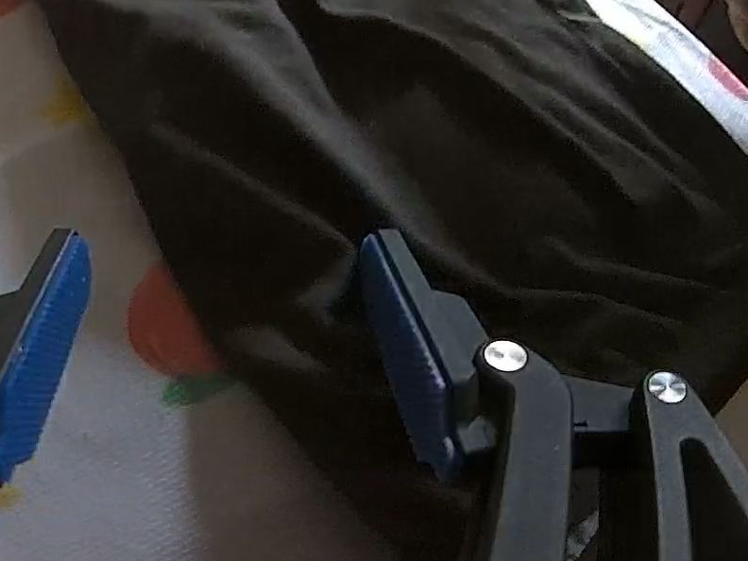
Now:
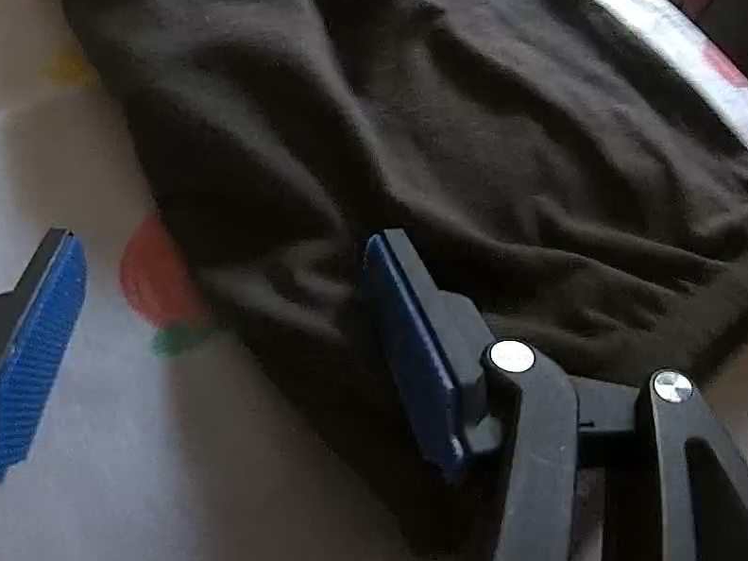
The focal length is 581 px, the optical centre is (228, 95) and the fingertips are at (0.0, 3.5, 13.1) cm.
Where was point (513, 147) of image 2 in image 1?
[519, 184]
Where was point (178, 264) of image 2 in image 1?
[185, 315]
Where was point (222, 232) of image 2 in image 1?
[228, 280]
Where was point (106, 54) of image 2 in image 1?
[101, 91]
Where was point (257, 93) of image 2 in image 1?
[254, 129]
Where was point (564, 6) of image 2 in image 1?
[565, 32]
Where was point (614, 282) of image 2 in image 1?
[624, 319]
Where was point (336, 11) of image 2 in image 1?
[330, 41]
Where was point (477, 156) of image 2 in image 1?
[483, 195]
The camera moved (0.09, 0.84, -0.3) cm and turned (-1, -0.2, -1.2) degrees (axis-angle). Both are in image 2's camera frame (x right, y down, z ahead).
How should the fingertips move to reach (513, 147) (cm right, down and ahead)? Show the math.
Match in image 1: (519, 184)
Lens distortion: too large to triangulate
Depth by eye: about 15.2 cm
Right of the camera: about 8.2 cm
Down from the camera: about 1.5 cm
From the fingertips = (right, down, depth) - fingertips = (8.2, 1.5, 15.2) - (0.0, 3.5, 13.1) = (8.2, -2.0, 2.1) cm
Would closing now pinch that exact spot? no
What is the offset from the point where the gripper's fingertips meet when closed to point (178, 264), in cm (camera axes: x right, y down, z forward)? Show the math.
Match in image 1: (185, 315)
Lens distortion: too large to triangulate
Depth by eye: about 13.6 cm
Right of the camera = (x - centre x) * depth / focal length = (178 - 228) * 13.6 / 581 = -1.2 cm
Down from the camera = (y - centre y) * depth / focal length = (264 - 95) * 13.6 / 581 = 4.0 cm
From the fingertips = (right, down, depth) - fingertips = (-1.2, 4.0, 13.6) - (0.0, 3.5, 13.1) = (-1.2, 0.5, 0.5) cm
Would closing now pinch that exact spot? yes
